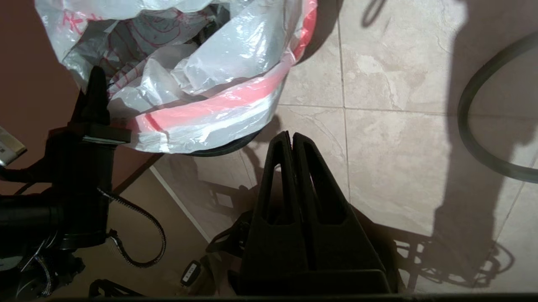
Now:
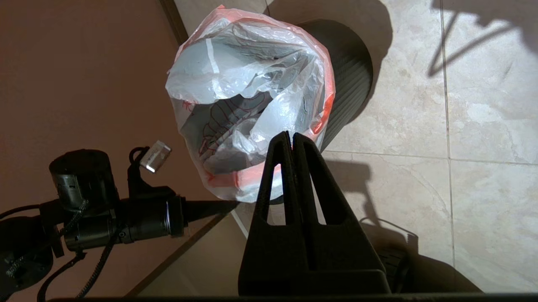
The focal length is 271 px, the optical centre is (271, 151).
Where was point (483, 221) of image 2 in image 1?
[370, 161]
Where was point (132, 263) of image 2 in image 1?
hidden
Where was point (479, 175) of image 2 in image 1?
[367, 121]
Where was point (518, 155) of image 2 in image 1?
[394, 103]
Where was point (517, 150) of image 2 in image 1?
[394, 99]
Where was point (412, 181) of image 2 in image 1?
[316, 129]
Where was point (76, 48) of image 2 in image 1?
out of view
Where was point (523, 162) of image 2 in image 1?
[398, 109]
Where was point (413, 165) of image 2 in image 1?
[315, 114]
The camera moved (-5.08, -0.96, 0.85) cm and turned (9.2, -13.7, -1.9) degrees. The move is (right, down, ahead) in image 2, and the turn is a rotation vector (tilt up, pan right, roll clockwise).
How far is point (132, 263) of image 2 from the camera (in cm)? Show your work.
In image 1: hidden, so can't triangulate
Estimated depth: about 68.7 cm
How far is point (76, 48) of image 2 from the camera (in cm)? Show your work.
In image 1: out of view, so can't triangulate
Estimated depth: about 57.9 cm
